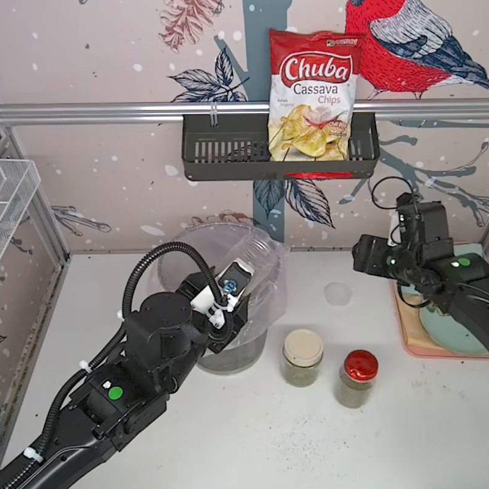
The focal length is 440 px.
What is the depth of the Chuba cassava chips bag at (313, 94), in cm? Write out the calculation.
Actual size: about 16.9 cm
Edge pixels: (270, 94), (356, 94)
Apparent size = 356 - 270 = 86 px
Distance from the camera = focal length * actual size / apparent size = 440 * 16.9 / 86 = 86.5 cm
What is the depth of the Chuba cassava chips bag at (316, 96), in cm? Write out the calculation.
Actual size: about 24.8 cm
Edge pixels: (316, 30), (316, 162)
Apparent size = 162 - 30 = 132 px
Distance from the camera = focal length * actual size / apparent size = 440 * 24.8 / 132 = 82.7 cm
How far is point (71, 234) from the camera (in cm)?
124.2
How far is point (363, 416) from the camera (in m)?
0.932
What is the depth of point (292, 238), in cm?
126.6
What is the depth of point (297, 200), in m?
1.186
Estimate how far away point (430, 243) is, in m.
0.640
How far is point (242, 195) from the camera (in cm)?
116.1
